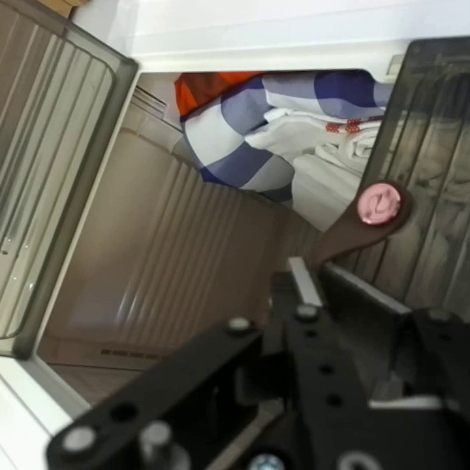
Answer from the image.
1. When you look at this photo, can you tell me which of the two, the pink stud or the blue-checked cloth, is positioned farther away from the camera that took it?
When the pink stud and the blue-checked cloth are compared by camera distance, the farther is the blue-checked cloth.
2. how wide would u say the pink stud is
In reality, the pink stud is 15 millimetres wide.
